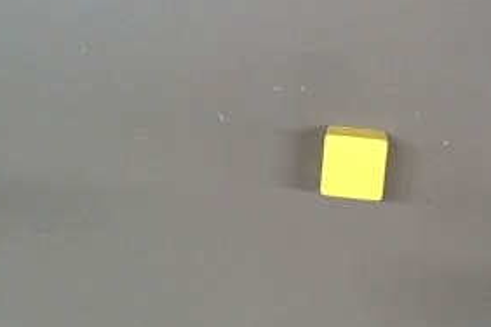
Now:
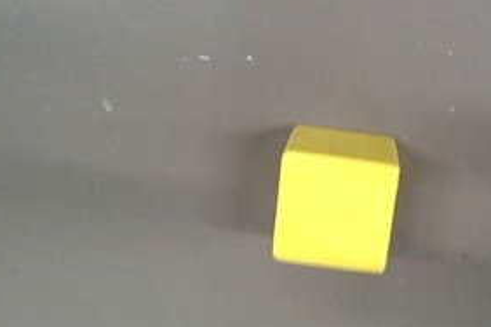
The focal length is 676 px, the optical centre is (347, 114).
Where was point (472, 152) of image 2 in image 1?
[430, 138]
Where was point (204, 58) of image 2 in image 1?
[277, 88]
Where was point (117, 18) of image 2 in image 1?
[228, 67]
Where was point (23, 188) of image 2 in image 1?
[170, 167]
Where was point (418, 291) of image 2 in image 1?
[403, 223]
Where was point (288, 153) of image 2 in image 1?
[328, 136]
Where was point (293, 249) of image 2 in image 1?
[331, 190]
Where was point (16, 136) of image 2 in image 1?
[168, 136]
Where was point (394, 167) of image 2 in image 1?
[385, 142]
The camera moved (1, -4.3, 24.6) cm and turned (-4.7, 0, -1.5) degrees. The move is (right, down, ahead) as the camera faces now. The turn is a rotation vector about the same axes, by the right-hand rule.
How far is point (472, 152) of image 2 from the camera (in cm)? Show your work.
Match in image 1: (430, 138)
Lens distortion: small
Without the rotation = (430, 138) rotated by (4.7, 0, 1.5) degrees = (430, 85)
Shift in y = 85 - 152 = -67 px
Pixels from centre = 85 - 114 = -29 px
Depth = (focal length * move down - pixels from centre * move ahead) / shift = (676 * (-4.3) - (-29) * 24.6) / (-67) = (-2906.8 - (-713.4)) / (-67) = -2193.4 / (-67) = 32.7 cm
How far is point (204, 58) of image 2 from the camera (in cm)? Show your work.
Match in image 1: (277, 88)
Lens distortion: small
Without the rotation = (277, 88) rotated by (4.7, 0, 1.5) degrees = (278, 30)
Shift in x = 278 - 204 = 74 px
Pixels from centre = 278 - 347 = -69 px
Depth = (focal length * move right - pixels from centre * move ahead) / shift = (676 * 1 - (-69) * 24.6) / 74 = (676 - (-1697.4)) / 74 = 2373.4 / 74 = 32.1 cm
